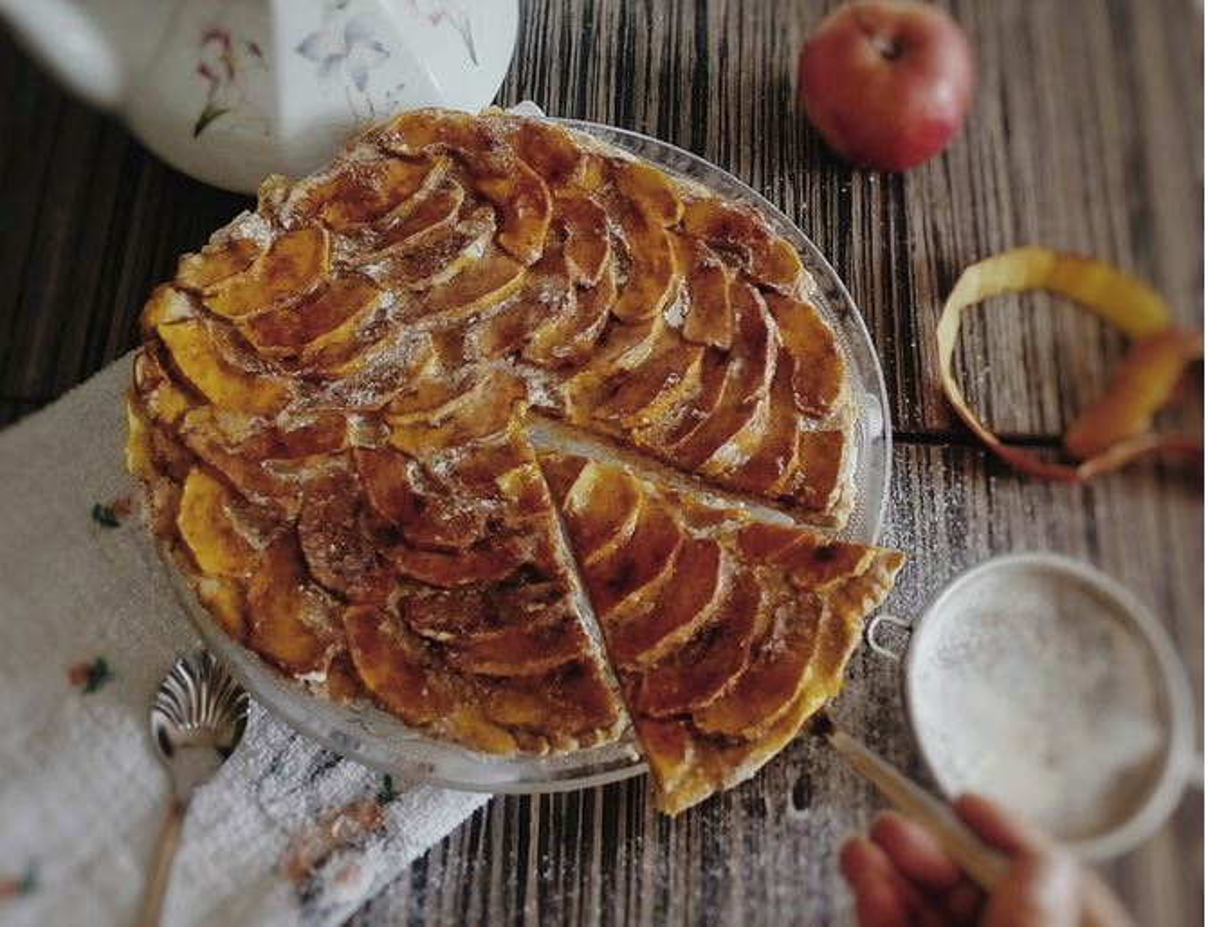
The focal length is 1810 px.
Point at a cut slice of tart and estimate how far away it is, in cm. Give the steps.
Position in the image: (714, 621)
Opposite edges: (552, 451), (797, 729)
Apparent span = √((797 - 552)² + (729 - 451)²) = 371 px
Real span ≈ 14.0 cm
Depth = focal length · real span / apparent span = 1810 · 14.0 / 371 = 68.3 cm
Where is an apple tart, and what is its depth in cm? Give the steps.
Position in the image: (464, 424)
Opposite edges: (166, 284), (864, 614)
Apparent span = √((864 - 166)² + (614 - 284)²) = 772 px
Real span ≈ 30.3 cm
Depth = focal length · real span / apparent span = 1810 · 30.3 / 772 = 71.0 cm
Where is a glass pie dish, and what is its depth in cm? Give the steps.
Position in the image: (622, 752)
Opposite edges: (352, 758), (844, 293)
Apparent span = √((844 - 352)² + (758 - 293)²) = 677 px
Real span ≈ 25.8 cm
Depth = focal length · real span / apparent span = 1810 · 25.8 / 677 = 69.0 cm
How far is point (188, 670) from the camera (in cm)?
72.8
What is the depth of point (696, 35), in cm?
88.7
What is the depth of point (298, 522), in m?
0.70
